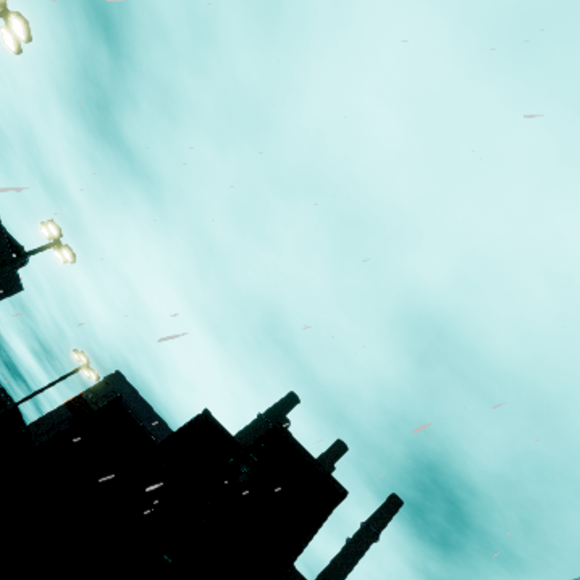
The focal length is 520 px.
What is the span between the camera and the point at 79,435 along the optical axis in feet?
38.0

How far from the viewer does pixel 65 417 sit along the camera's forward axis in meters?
32.7

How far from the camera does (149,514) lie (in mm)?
10959

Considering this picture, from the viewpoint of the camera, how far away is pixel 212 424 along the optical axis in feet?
54.6

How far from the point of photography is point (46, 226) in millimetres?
26586

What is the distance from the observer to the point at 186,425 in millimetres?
16560

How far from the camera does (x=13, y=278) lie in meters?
61.7

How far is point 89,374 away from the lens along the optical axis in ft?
117

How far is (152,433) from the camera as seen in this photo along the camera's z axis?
32.7m
